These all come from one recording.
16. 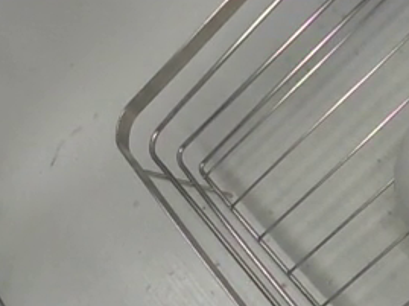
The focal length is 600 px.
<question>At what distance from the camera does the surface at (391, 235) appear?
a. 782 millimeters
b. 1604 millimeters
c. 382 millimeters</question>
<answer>c</answer>
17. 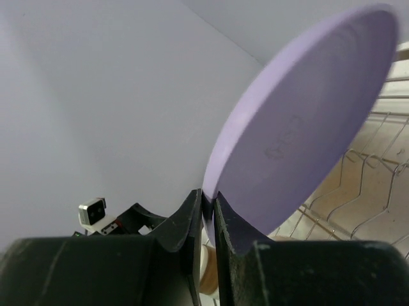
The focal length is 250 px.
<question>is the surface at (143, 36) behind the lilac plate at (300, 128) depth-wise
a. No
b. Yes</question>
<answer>b</answer>
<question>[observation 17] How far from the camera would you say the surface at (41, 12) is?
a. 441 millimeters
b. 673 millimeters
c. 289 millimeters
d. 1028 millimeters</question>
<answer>b</answer>
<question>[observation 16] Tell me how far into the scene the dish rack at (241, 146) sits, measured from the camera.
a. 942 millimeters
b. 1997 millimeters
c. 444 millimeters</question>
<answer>c</answer>
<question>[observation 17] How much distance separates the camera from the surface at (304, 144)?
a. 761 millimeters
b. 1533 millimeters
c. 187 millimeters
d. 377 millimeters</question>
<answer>c</answer>
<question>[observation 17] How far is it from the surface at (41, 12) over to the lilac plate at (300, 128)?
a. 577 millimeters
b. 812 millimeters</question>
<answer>b</answer>
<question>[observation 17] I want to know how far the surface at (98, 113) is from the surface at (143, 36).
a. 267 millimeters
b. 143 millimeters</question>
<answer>a</answer>
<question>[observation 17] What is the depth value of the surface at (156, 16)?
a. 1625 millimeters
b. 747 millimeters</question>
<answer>b</answer>
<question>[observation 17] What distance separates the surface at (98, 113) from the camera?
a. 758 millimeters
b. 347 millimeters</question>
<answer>a</answer>
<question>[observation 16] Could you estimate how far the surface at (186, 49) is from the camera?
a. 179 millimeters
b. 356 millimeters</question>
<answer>b</answer>
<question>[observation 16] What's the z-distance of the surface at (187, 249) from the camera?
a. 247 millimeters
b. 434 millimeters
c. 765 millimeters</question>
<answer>b</answer>
